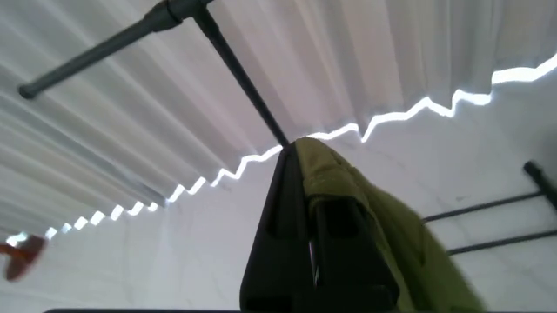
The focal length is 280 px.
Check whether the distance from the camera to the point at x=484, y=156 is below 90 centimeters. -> No.
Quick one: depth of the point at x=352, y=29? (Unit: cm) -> 115.3 centimeters.
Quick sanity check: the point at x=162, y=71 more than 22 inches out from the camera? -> Yes.
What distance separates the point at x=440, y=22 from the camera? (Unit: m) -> 1.097 meters.
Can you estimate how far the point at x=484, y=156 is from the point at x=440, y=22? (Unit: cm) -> 59.5 centimeters.
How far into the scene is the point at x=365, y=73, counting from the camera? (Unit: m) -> 1.311 meters.
